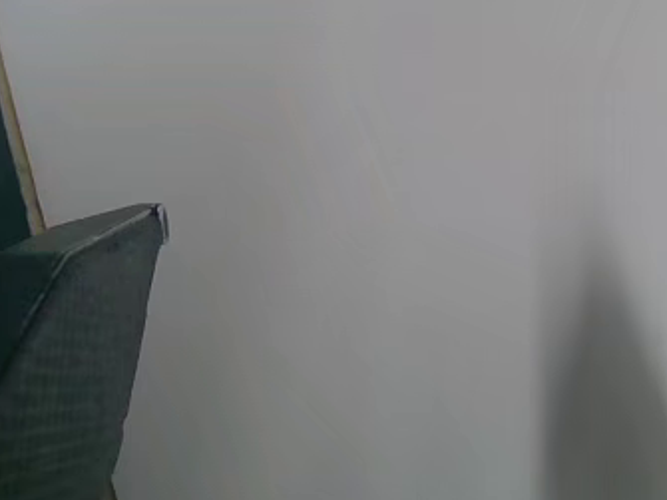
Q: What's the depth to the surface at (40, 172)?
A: 13.3 cm
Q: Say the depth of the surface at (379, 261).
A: 12.5 cm
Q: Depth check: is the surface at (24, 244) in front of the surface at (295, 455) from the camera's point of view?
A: yep
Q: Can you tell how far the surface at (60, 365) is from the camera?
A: 7.2 cm
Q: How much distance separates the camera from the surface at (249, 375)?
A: 11.3 cm
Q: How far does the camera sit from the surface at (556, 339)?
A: 11.9 cm
